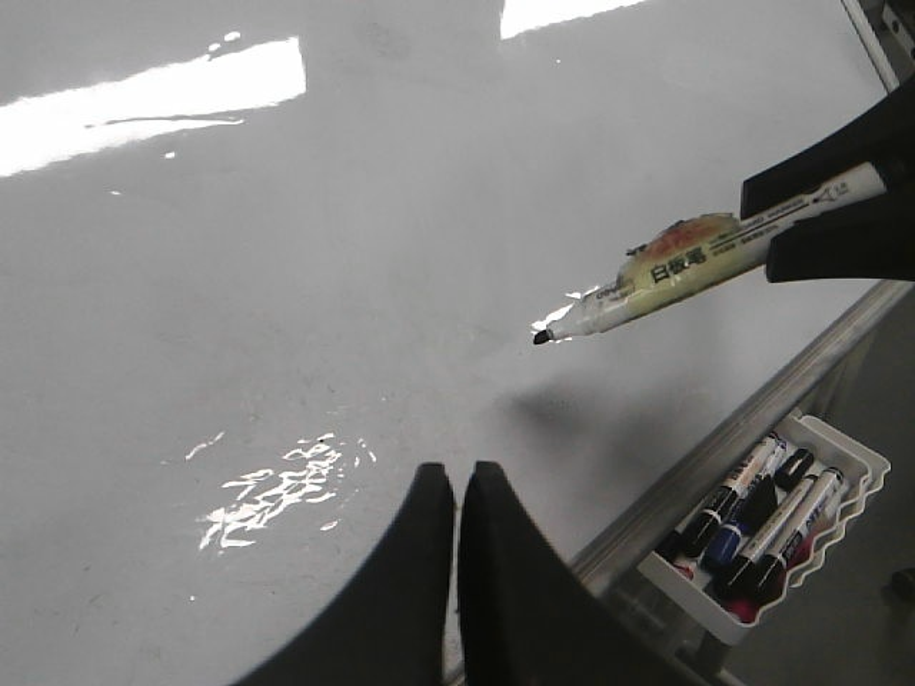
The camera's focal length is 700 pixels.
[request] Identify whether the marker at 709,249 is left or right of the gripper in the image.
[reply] Right.
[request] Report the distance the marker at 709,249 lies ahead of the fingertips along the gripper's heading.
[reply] 12.1 centimeters.
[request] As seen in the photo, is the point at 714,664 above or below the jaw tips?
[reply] Below.
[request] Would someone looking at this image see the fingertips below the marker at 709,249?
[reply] Yes.
